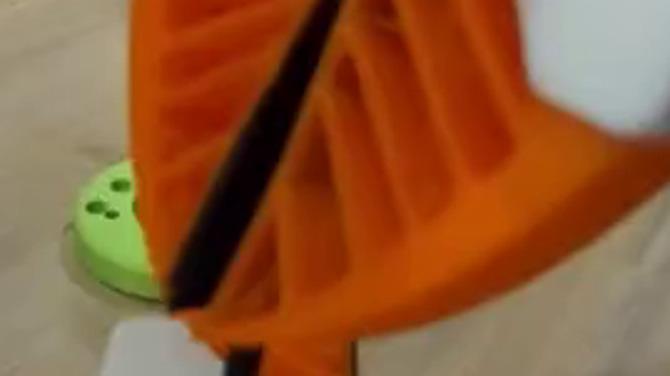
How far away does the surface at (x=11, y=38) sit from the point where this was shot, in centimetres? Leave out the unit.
56.6
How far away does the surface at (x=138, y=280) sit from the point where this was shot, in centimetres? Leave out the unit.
38.8
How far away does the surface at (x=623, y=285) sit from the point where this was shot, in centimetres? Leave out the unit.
45.0
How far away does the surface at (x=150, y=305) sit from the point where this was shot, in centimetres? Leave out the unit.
39.4
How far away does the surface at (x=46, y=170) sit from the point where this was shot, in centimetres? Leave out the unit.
46.3
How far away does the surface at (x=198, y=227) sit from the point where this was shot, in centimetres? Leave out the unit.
13.4
